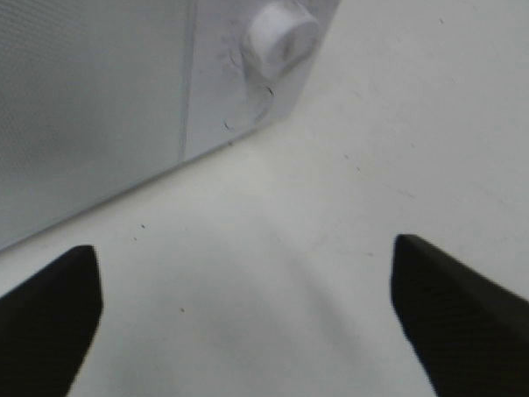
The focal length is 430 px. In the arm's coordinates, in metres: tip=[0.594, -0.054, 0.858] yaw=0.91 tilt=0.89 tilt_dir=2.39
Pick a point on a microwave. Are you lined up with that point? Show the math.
Microwave: at (103, 86)
Spot straight below the gripper: (212, 356)
Offset right in the picture ≈ -0.058 m
Offset up in the picture ≈ 0.093 m
Picture right, in the arm's axes = (cos(yaw), sin(yaw)) = (cos(0.91), sin(0.91)) = (0.614, 0.790)
Picture up, in the arm's axes = (-sin(yaw), cos(yaw)) = (-0.790, 0.614)
Move = offset right · picture right + offset up · picture up = -0.058 · (0.614, 0.790) + 0.093 · (-0.790, 0.614) = (-0.109, 0.011) m
New position = tip + move = (0.594, -0.054) + (-0.109, 0.011) = (0.485, -0.043) m
Distance to move = √((-0.109)² + 0.011²) = 0.110 m
Lined up (within 0.02 m)? 0.110 ≥ 0.02, so no
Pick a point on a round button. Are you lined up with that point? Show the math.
Round button: at (280, 37)
Spot straight below the gripper: (212, 356)
Offset right in the picture ≈ 0.020 m
Offset up in the picture ≈ 0.131 m
Picture right, in the arm's axes = (cos(yaw), sin(yaw)) = (cos(0.91), sin(0.91)) = (0.614, 0.790)
Picture up, in the arm's axes = (-sin(yaw), cos(yaw)) = (-0.790, 0.614)
Move = offset right · picture right + offset up · picture up = 0.020 · (0.614, 0.790) + 0.131 · (-0.790, 0.614) = (-0.091, 0.096) m
New position = tip + move = (0.594, -0.054) + (-0.091, 0.096) = (0.503, 0.042) m
Distance to move = √((-0.091)² + 0.096²) = 0.132 m
Lined up (within 0.02 m)? 0.132 ≥ 0.02, so no
